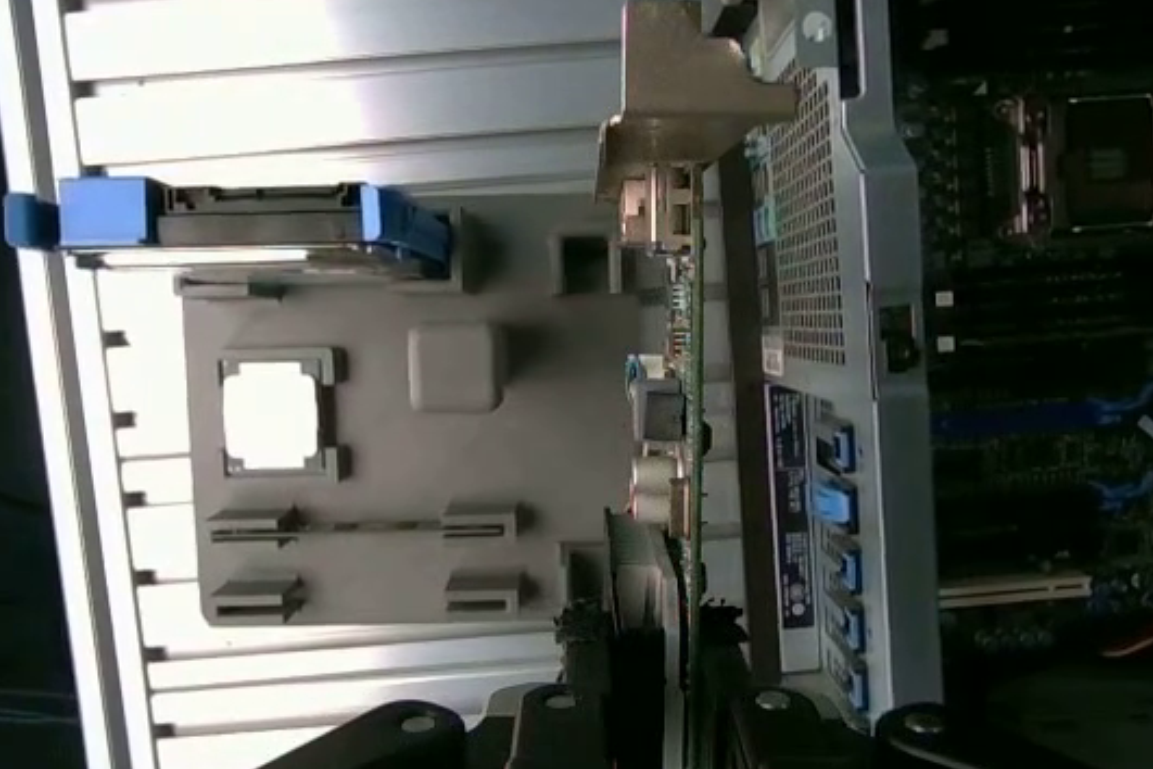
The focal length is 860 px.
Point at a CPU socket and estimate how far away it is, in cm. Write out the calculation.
Pixel: (1104, 157)
Endpoints: (1093, 90), (1106, 235)
Span in pixels = sqrt((1106 - 1093)^2 + (235 - 90)^2) = 146 px
Physical span: about 6.7 cm
Distance = focal length * physical span / span in pixels = 860 * 6.7 / 146 = 39.5 cm
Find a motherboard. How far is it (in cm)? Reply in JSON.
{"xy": [1097, 114], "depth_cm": 39.1}
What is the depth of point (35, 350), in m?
0.41
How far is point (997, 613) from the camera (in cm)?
41.0
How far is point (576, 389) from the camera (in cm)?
41.5
